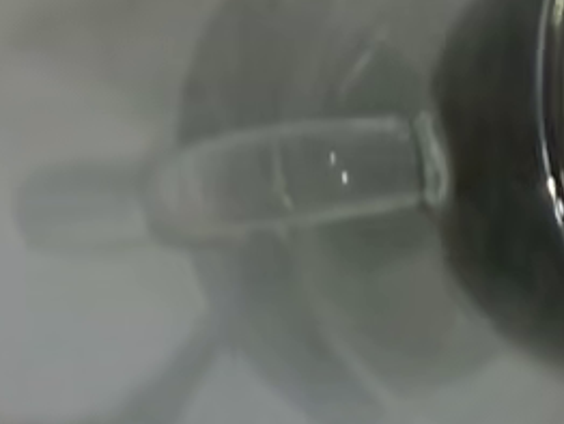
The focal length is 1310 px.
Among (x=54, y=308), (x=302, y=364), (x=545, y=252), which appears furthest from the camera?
(x=302, y=364)

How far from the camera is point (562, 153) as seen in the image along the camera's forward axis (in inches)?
6.66

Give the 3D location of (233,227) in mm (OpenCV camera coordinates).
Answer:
(-9, 3, 235)

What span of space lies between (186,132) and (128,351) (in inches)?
1.58

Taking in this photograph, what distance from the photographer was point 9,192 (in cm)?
21.5

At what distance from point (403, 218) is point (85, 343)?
0.224ft

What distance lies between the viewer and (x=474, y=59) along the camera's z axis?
19.0 centimetres

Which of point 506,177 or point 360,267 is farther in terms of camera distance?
point 360,267

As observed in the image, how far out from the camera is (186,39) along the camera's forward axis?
0.773 ft

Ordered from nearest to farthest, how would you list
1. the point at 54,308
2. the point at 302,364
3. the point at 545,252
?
the point at 545,252 → the point at 54,308 → the point at 302,364

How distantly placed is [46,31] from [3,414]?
2.50 inches

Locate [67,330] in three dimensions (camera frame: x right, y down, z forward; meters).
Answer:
(-0.035, 0.020, 0.217)

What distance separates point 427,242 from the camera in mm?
254

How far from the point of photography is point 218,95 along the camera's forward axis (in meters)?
0.24

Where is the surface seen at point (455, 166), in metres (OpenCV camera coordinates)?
(0.024, -0.006, 0.186)

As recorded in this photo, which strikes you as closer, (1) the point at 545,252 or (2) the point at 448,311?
(1) the point at 545,252

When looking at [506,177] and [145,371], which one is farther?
[145,371]

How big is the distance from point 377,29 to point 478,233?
77 millimetres

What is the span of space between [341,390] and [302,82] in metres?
0.06

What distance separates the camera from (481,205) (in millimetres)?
188

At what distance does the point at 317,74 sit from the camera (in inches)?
9.80

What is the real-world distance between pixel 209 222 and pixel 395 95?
0.05 metres

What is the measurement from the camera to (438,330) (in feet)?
0.83
